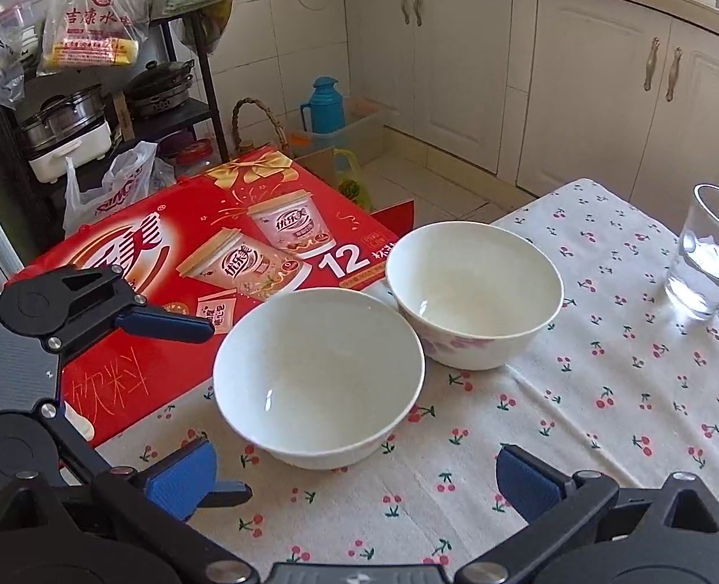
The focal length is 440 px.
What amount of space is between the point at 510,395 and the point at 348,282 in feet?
0.567

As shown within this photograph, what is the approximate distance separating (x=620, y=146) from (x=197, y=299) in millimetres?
1073

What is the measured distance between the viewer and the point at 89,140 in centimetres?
90.1

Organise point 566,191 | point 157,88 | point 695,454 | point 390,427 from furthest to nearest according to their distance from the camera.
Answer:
point 157,88 → point 566,191 → point 695,454 → point 390,427

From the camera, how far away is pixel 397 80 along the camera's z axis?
1.502 m

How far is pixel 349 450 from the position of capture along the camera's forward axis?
184 mm

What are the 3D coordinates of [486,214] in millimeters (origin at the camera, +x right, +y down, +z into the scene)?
(416, -265, 1395)

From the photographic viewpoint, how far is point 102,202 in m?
0.869

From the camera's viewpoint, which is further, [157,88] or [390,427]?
[157,88]

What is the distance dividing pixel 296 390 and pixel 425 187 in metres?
1.366

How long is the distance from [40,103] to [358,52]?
1.188 metres

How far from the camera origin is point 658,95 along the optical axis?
0.783 m

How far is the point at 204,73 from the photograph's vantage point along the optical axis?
1048mm

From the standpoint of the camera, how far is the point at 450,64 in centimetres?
126.8

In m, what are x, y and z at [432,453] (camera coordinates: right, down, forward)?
(0.041, 0.090, 0.233)

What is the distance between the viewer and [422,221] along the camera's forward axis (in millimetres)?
1379

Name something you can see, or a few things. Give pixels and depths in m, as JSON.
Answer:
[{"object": "table", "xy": [636, 412], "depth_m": 0.240}]

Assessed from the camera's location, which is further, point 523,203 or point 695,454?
point 523,203
